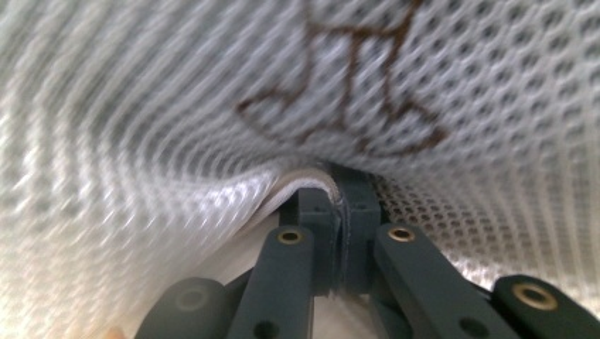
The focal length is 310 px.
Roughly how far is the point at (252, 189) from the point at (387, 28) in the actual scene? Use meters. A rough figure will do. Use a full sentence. The actual distance between the point at (252, 189) and the point at (387, 28) is close to 0.06 meters.
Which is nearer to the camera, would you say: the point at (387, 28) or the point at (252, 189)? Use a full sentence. The nearer to the camera, of the point at (387, 28) and the point at (252, 189), is the point at (387, 28).
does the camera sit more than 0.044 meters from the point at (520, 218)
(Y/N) Y
